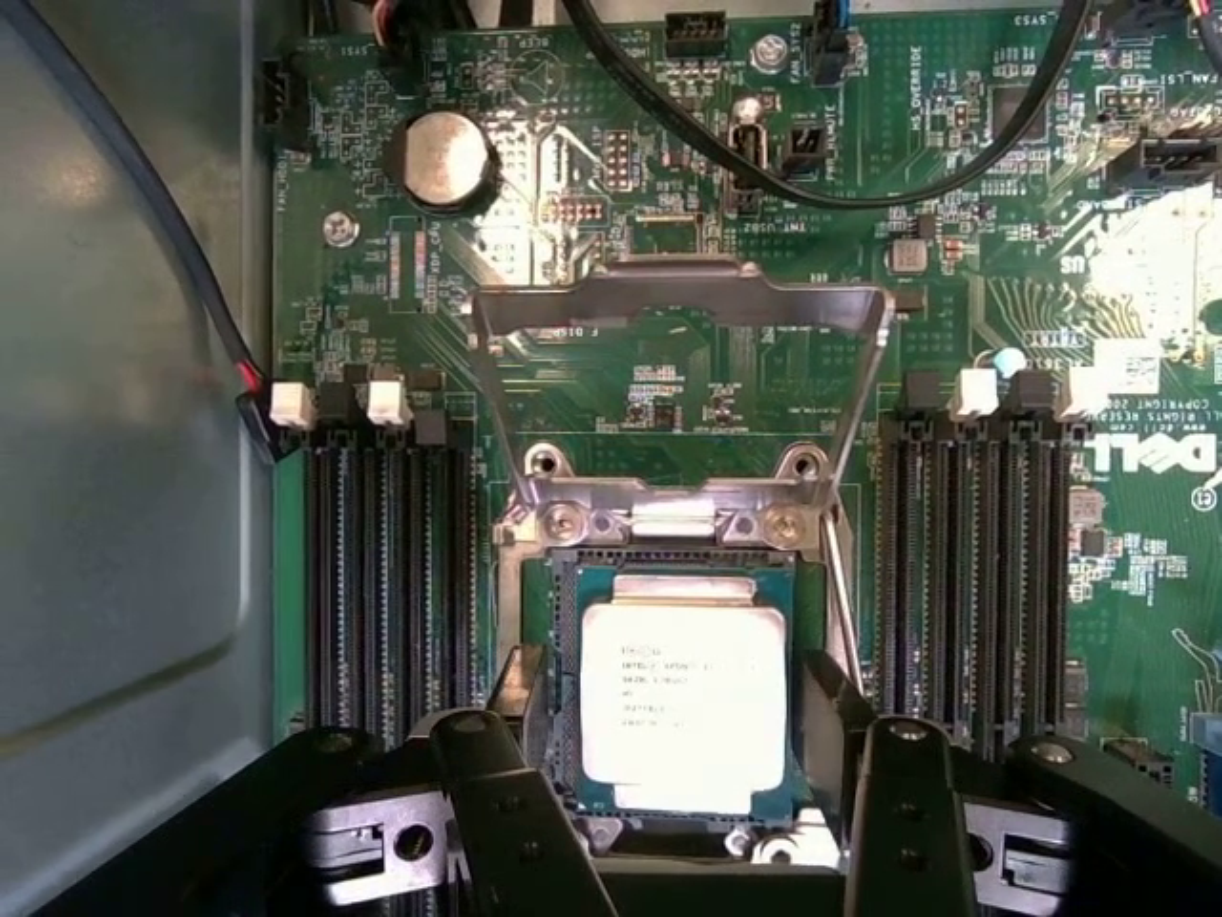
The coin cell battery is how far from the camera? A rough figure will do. 0.16 m, roughly.
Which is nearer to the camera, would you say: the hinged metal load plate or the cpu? the hinged metal load plate
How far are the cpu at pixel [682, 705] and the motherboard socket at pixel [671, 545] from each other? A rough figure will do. Looks like 0.03 m.
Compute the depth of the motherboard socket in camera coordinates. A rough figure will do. 0.16 m from the camera.
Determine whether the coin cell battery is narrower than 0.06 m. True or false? true
